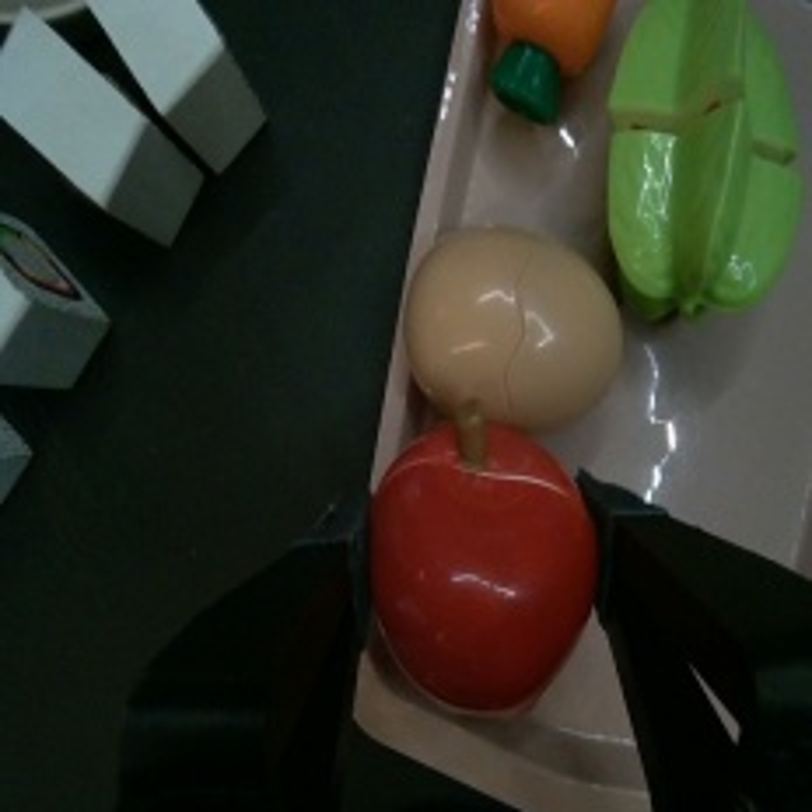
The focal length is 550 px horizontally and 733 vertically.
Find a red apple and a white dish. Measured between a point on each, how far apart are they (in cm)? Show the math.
Red apple: pixel (484, 579), depth ≈ 11.1 cm
White dish: pixel (764, 432), depth ≈ 18.2 cm
Offset across the image ≈ 10.0 cm
Depth offset = 18.2 − 11.1 = 7.1 cm
Distance = √(offset across the image² + depth offset²) = √(10.0² + 7.1²) = 12.3 cm
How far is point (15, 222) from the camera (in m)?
0.18
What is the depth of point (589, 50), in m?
0.16
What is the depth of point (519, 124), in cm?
17.9
